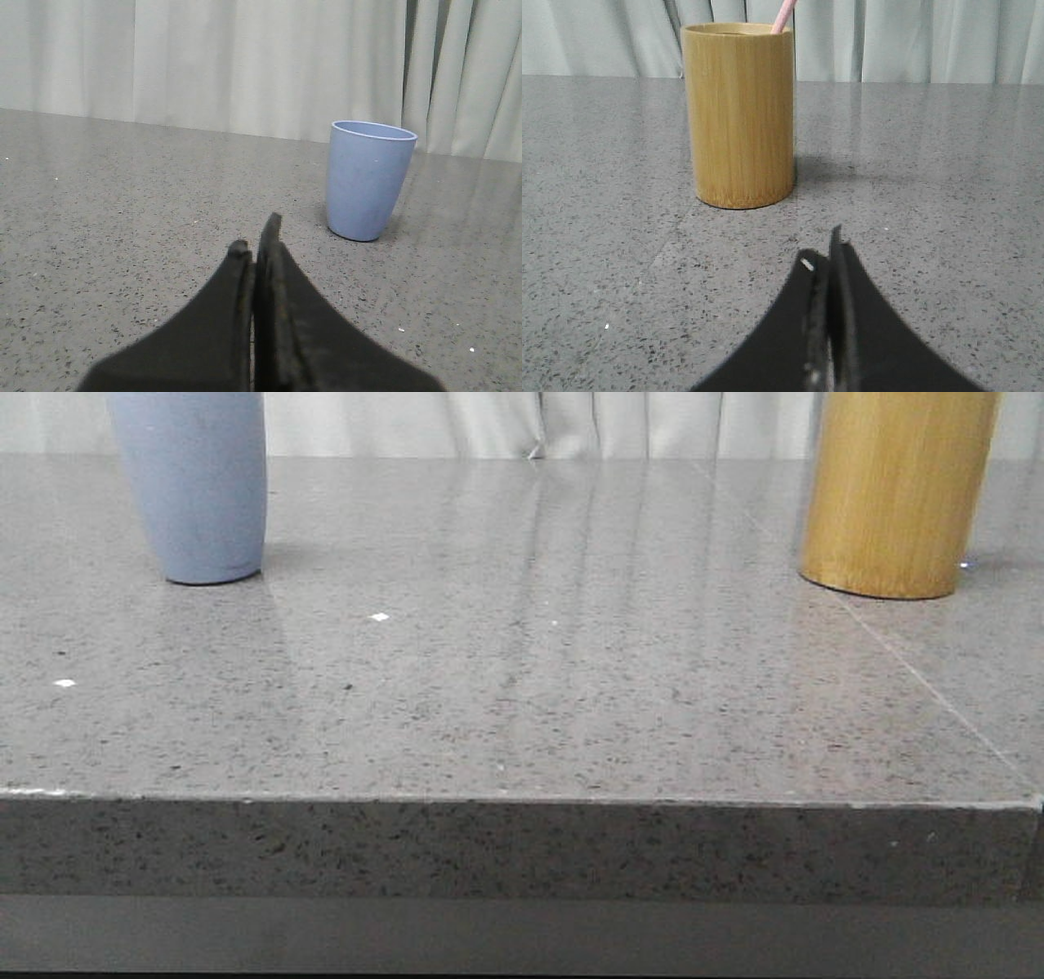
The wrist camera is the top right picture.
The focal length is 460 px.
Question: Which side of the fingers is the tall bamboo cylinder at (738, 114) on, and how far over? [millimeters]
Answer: Estimate: 61 mm to the left.

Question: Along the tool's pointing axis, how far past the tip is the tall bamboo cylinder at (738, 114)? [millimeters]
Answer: Around 217 mm forward.

